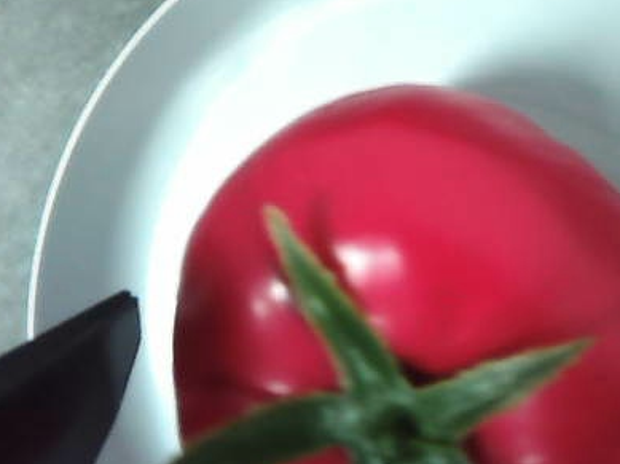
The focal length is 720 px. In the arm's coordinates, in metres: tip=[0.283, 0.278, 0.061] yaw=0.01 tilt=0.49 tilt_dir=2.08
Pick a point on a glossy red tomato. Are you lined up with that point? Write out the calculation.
Glossy red tomato: at (439, 284)
Going straight down, the gripper lands at: (408, 312)
Offset right in the picture ≈ 0.012 m
Offset up in the picture ≈ 0.010 m
Picture right, in the arm's axes = (cos(yaw), sin(yaw)) = (cos(0.01), sin(0.01)) = (1.000, 0.010)
Picture up, in the arm's axes = (-sin(yaw), cos(yaw)) = (-0.010, 1.000)
Move = offset right × picture right + offset up × picture up = 0.012 × (1.000, 0.010) + 0.010 × (-0.010, 1.000) = (0.012, 0.010) m
Target = tip + move = (0.283, 0.278) + (0.012, 0.010) = (0.295, 0.288) m
Length of the move = √(0.012² + 0.010²) = 0.016 m
Lined up (within 0.02 m)? 0.016 < 0.02, so yes
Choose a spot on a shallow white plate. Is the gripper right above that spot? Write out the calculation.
Shallow white plate: at (278, 29)
Going straight down, the gripper lands at: (408, 312)
Offset right in the picture ≈ -0.033 m
Offset up in the picture ≈ 0.054 m
Picture right, in the arm's axes = (cos(yaw), sin(yaw)) = (cos(0.01), sin(0.01)) = (1.000, 0.010)
Picture up, in the arm's axes = (-sin(yaw), cos(yaw)) = (-0.010, 1.000)
Move = offset right × picture right + offset up × picture up = -0.033 × (1.000, 0.010) + 0.054 × (-0.010, 1.000) = (-0.034, 0.054) m
Target = tip + move = (0.283, 0.278) + (-0.034, 0.054) = (0.249, 0.332) m
Length of the move = √((-0.034)² + 0.054²) = 0.064 m
Lined up (within 0.02 m)? 0.064 ≥ 0.02, so no
